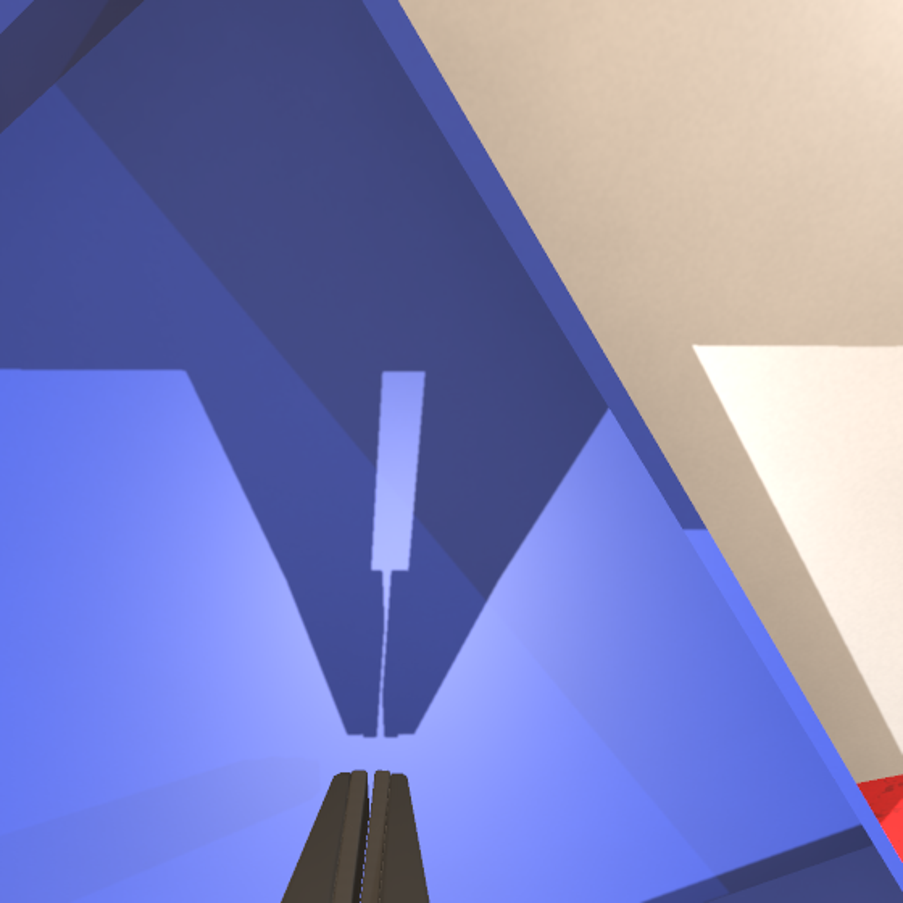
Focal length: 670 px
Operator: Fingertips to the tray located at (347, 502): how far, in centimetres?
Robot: 4.7 centimetres
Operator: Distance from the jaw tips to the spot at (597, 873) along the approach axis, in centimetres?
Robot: 1.0 centimetres
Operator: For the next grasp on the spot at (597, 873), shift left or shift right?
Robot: right
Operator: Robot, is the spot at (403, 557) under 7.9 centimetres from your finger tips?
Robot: yes
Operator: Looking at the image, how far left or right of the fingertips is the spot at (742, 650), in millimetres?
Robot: 56 millimetres to the right
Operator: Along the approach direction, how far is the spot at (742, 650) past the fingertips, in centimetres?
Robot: 0.8 centimetres
